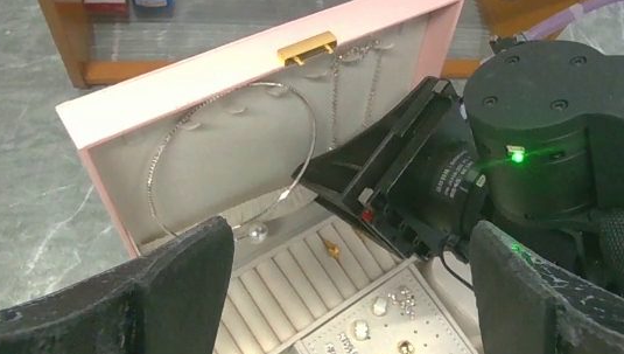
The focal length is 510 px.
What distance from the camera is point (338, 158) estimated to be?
1.102 ft

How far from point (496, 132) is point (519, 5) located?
18.38 inches

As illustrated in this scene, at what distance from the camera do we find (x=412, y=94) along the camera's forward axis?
30.5 centimetres

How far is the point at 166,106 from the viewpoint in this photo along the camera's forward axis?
0.230m

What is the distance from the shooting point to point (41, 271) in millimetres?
428

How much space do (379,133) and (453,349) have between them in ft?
0.577

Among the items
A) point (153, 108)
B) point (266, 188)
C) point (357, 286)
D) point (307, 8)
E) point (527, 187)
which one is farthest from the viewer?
point (307, 8)

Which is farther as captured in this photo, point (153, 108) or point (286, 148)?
point (286, 148)

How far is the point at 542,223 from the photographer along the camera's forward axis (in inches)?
8.20

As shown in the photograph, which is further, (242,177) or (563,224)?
(242,177)

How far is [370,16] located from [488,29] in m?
0.429

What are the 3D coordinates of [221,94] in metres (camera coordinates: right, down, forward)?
(-0.042, -0.039, 0.243)

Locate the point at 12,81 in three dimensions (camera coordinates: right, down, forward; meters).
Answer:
(-0.277, -0.090, 0.500)

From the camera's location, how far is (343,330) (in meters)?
0.366

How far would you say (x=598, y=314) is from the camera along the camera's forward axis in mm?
75

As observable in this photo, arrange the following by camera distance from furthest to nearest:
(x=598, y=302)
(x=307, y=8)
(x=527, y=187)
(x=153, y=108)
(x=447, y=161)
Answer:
(x=307, y=8), (x=447, y=161), (x=153, y=108), (x=527, y=187), (x=598, y=302)

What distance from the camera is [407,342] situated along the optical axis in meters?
0.366

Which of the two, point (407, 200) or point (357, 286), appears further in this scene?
point (357, 286)

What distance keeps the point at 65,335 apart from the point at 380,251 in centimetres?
34.8

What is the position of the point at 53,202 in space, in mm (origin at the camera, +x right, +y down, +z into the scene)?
(-218, 21, 454)

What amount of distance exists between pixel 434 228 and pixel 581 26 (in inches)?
21.90

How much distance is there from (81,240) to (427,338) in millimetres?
295

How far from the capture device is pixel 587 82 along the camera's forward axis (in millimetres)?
177
